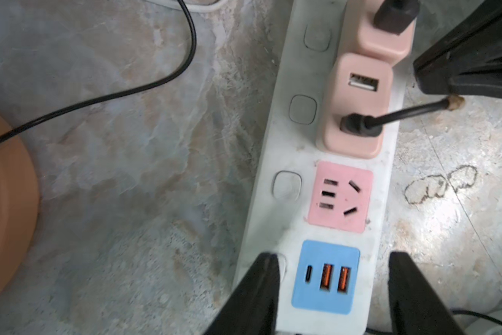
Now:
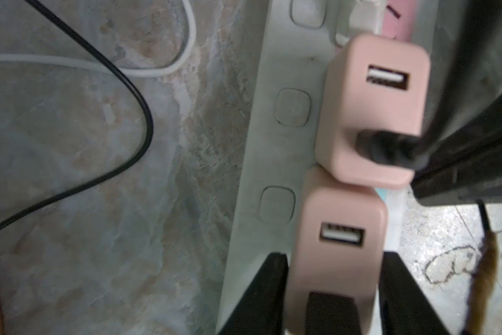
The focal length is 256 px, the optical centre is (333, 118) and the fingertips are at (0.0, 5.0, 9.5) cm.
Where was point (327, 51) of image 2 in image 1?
out of view
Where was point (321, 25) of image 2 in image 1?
out of view
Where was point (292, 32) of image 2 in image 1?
out of view
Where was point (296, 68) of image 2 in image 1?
[321, 8]
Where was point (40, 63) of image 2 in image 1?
out of view
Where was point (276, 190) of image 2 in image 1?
[302, 98]
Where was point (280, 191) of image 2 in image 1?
[306, 99]
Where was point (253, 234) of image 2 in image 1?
[283, 130]
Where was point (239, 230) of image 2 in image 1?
[273, 126]
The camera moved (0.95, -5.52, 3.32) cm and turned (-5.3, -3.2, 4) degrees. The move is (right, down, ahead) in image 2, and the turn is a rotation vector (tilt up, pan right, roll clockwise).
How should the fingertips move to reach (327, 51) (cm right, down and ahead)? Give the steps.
In image 1: out of view, so can't triangulate
Depth ≈ 11.4 cm
Right of the camera ≈ -0.3 cm
Down from the camera ≈ -2.8 cm
Offset = (right, down, depth) - fingertips = (-0.3, -2.8, 11.4) - (0.0, 5.0, 9.5) = (-0.3, -7.8, 1.9) cm
Between the fingers? no
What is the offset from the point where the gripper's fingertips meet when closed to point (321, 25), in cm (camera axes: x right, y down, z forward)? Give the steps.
In image 1: out of view, so can't triangulate
Depth ≈ 11.4 cm
Right of the camera ≈ -0.6 cm
Down from the camera ≈ -3.9 cm
Offset = (right, down, depth) - fingertips = (-0.6, -3.9, 11.4) - (0.0, 5.0, 9.5) = (-0.6, -8.9, 1.9) cm
Between the fingers? no
